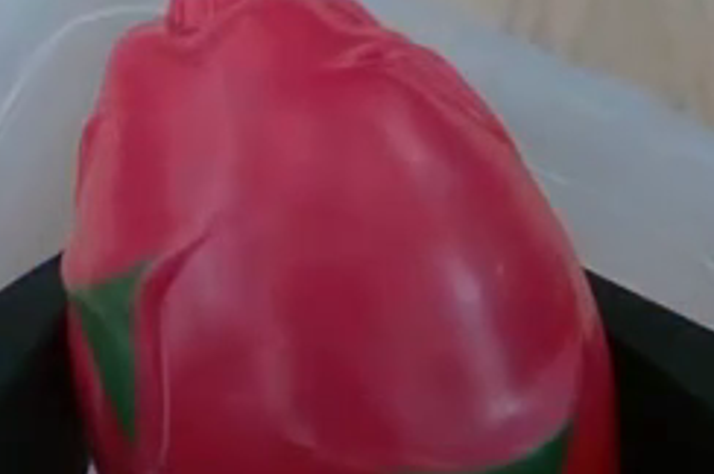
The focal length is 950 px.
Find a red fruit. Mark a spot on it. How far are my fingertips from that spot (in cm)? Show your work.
Where the fingertips would meet: pixel (317, 299), depth ≈ 11.0 cm
Red fruit: pixel (329, 364), depth ≈ 7.0 cm
Ahead = object depth - fingertip depth = 7.0 - 11.0 = -4.0 cm
Right of the fingertips ≈ -0.3 cm
Down from the fingertips ≈ -0.2 cm
Distance = sqrt(ahead^2 + right^2 + down^2) = sqrt((-4.0)^2 + (-0.3)^2 + (-0.2)^2) = 4.0 cm
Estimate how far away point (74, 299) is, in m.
0.082
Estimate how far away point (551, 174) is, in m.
0.163
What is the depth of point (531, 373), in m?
0.070
